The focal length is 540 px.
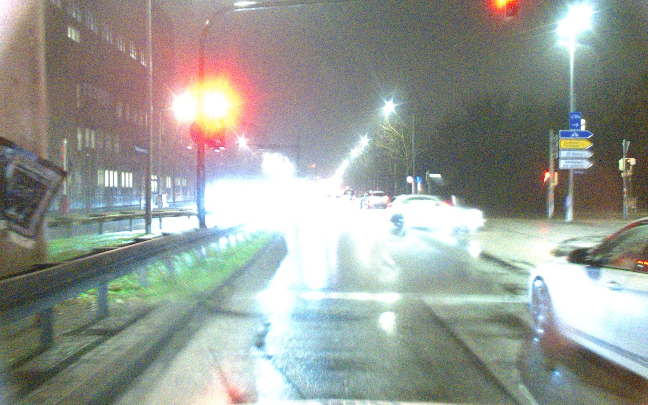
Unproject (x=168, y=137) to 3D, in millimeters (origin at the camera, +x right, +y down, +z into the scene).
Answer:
(-17809, -6483, 60379)

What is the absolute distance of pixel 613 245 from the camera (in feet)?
16.5

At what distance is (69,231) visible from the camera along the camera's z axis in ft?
50.7

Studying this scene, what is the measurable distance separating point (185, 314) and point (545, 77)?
89.4 feet

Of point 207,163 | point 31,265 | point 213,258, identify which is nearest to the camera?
point 31,265

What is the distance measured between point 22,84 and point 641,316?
5996 millimetres

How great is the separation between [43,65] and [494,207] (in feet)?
173

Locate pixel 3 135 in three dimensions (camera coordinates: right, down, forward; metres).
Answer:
(-3.07, -0.57, 5.12)

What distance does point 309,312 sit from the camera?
7.41 metres

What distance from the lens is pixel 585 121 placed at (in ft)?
94.9

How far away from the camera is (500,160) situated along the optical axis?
65.9 metres

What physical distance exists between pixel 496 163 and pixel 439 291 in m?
60.9

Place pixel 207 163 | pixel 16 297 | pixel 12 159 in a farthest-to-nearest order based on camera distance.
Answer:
1. pixel 207 163
2. pixel 12 159
3. pixel 16 297

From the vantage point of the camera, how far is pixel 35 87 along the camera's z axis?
573 centimetres

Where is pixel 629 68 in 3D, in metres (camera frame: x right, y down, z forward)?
(15.24, -6.32, 27.66)

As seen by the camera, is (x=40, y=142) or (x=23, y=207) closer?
(x=23, y=207)

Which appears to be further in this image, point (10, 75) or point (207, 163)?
point (207, 163)

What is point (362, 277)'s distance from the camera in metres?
10.6

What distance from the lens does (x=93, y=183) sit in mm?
55461

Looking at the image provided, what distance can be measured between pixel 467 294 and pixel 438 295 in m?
0.59

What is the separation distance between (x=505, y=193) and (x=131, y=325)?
5338 centimetres

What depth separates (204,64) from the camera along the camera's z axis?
39.6ft

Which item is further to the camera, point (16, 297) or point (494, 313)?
point (494, 313)
